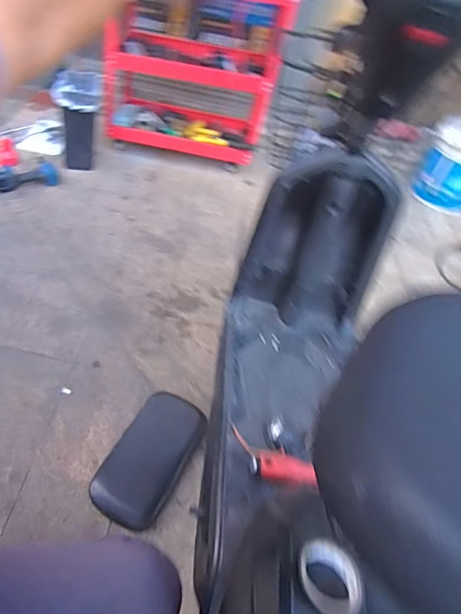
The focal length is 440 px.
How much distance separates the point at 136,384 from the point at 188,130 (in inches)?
49.10

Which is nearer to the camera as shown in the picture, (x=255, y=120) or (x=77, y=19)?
(x=77, y=19)

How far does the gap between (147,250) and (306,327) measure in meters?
0.719

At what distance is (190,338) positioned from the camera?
1.239 meters

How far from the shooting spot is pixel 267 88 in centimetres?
175.8

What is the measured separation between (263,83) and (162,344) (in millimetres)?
1155

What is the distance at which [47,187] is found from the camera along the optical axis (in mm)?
1534

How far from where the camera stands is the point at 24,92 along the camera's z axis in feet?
5.939

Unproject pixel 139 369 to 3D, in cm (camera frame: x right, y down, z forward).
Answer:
(-24.9, 15.9, 112.5)

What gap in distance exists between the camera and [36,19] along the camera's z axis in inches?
10.08

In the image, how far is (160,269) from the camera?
4.619 feet

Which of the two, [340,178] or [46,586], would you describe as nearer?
[46,586]

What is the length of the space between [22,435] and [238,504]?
556 mm

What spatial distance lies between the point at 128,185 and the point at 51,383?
0.936 meters

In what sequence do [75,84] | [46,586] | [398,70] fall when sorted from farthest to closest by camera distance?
[75,84]
[398,70]
[46,586]

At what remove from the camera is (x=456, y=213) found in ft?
6.586

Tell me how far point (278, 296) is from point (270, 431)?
0.319m

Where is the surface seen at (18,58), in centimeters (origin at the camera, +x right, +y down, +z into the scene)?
(-14.1, -16.5, 26.2)

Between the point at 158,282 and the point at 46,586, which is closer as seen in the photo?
the point at 46,586

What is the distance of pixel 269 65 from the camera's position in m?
1.861

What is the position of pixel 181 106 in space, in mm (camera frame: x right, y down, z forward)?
(-245, -930, 1971)

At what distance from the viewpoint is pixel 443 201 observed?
1.994m

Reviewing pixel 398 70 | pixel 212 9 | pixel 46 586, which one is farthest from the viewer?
pixel 212 9
